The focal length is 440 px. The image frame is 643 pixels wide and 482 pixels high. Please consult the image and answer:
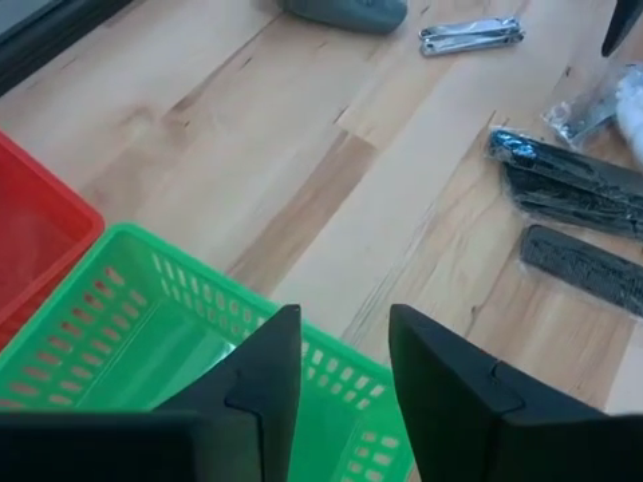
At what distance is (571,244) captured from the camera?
0.26m

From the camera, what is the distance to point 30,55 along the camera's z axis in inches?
11.20

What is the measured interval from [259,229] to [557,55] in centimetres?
26.7

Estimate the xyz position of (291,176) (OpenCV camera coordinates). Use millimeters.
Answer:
(-19, -40, 270)

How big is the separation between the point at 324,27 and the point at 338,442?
285mm

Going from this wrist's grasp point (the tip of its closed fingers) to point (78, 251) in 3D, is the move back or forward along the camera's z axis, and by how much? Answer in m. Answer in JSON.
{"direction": "forward", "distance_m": 0.069}

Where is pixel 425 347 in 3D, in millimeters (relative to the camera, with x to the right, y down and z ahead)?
(19, 20, 82)

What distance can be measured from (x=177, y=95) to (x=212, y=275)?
167mm

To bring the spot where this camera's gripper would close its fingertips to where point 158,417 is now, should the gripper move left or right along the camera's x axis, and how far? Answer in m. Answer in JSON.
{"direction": "left", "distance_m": 0.021}

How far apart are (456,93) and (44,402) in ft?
1.00

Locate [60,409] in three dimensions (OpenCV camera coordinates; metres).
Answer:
(-0.121, 0.078, 0.197)

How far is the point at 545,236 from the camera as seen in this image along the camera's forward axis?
26.2 cm

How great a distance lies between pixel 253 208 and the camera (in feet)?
0.85

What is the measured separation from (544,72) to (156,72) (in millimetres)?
281

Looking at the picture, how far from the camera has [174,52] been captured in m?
0.31

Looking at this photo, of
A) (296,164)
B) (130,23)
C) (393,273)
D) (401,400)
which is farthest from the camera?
(130,23)

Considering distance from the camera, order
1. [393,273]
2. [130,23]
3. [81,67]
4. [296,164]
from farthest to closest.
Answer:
1. [130,23]
2. [81,67]
3. [296,164]
4. [393,273]

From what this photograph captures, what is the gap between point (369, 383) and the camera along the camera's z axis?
0.576 ft

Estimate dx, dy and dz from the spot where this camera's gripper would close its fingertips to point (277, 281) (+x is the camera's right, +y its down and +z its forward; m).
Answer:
(-0.032, 0.003, 0.131)

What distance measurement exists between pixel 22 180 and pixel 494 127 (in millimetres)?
284

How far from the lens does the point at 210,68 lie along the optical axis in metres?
0.30

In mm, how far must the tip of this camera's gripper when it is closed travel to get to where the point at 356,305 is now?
129

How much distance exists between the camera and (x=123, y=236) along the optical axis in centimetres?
18.5

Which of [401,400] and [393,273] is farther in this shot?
[393,273]

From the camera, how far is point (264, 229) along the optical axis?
0.25 metres

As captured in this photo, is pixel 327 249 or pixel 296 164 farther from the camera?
pixel 296 164

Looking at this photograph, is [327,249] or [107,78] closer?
[327,249]
